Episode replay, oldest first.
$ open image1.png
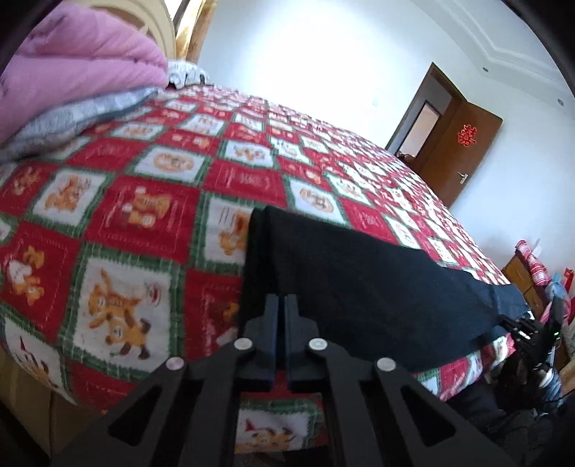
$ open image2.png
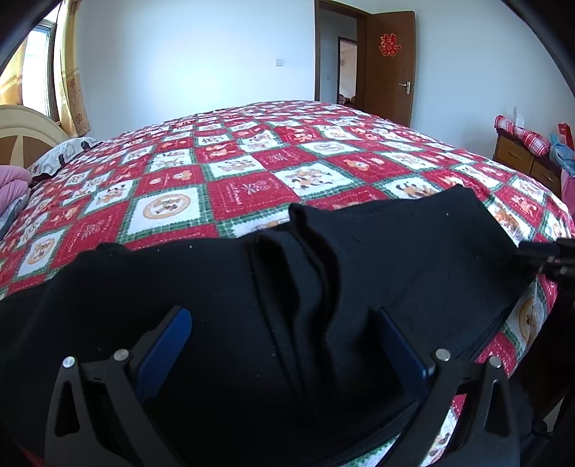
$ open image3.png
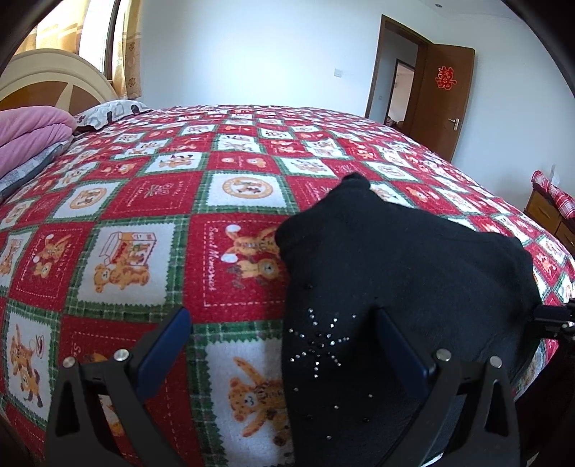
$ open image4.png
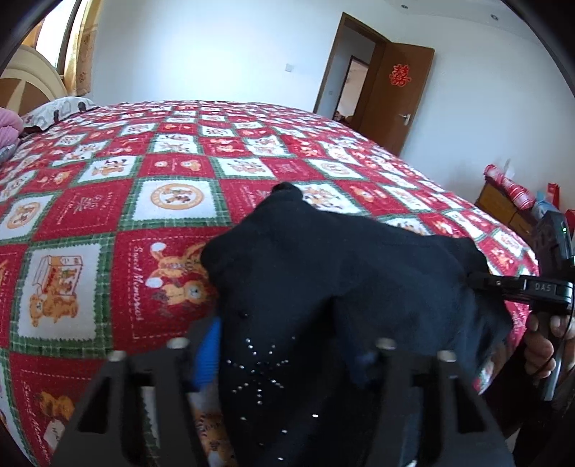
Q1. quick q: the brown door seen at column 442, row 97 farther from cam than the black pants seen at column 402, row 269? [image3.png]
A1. yes

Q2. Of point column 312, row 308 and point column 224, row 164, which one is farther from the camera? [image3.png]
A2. Checking point column 224, row 164 against point column 312, row 308, the farther from the camera turns out to be point column 224, row 164.

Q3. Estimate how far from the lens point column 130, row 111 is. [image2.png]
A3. The camera is separated from point column 130, row 111 by 150.6 cm.

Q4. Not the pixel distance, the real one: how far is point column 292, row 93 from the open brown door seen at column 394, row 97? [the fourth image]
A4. The direct distance between point column 292, row 93 and the open brown door seen at column 394, row 97 works out to 129.6 cm.

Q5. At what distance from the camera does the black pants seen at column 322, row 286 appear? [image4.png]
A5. The black pants seen at column 322, row 286 sits 10.7 cm from the camera.

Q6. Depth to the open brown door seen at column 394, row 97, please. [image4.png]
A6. The open brown door seen at column 394, row 97 lies at roughly 201.9 cm from the camera.

